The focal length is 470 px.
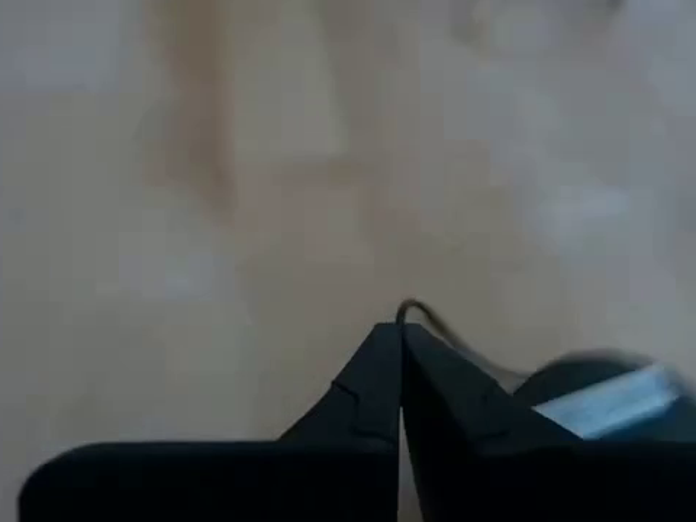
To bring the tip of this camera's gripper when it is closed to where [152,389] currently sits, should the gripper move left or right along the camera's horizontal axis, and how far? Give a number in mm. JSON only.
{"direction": "left", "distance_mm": 64}

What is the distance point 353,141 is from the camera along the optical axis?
192mm

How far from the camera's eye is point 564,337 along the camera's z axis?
6.34 inches

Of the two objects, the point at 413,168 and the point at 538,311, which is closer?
the point at 538,311

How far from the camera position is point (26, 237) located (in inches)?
5.68

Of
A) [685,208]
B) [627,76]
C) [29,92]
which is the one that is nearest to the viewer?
[29,92]

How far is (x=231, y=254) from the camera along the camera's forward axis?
154mm

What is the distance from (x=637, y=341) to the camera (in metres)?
0.166

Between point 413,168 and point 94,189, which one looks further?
point 413,168

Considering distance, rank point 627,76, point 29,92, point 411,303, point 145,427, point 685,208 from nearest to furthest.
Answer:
point 145,427, point 411,303, point 29,92, point 685,208, point 627,76

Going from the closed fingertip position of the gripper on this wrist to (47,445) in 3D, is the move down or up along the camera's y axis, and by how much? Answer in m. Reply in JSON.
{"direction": "down", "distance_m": 0.026}

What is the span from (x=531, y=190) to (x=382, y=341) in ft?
0.430

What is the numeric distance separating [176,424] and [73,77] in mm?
143

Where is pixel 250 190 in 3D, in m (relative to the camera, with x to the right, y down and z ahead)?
(-0.035, -0.025, 0.170)

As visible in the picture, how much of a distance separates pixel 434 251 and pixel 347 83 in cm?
9.1

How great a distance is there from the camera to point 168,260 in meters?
0.149

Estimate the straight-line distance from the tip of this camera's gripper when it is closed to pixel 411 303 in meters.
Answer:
0.044

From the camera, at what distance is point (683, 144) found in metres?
0.231

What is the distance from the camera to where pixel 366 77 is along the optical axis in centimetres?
21.5

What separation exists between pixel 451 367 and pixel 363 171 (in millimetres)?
117

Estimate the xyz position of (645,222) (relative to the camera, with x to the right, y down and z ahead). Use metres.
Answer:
(0.127, -0.016, 0.199)

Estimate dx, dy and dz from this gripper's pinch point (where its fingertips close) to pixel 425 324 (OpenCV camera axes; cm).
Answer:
(1.3, 0.1, 4.4)

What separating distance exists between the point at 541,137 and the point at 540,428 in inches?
7.23

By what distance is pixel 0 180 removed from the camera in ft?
0.503

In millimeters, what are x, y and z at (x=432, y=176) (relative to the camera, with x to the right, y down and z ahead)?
(34, -34, 190)

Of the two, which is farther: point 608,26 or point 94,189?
point 608,26

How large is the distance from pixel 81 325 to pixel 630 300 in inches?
7.31
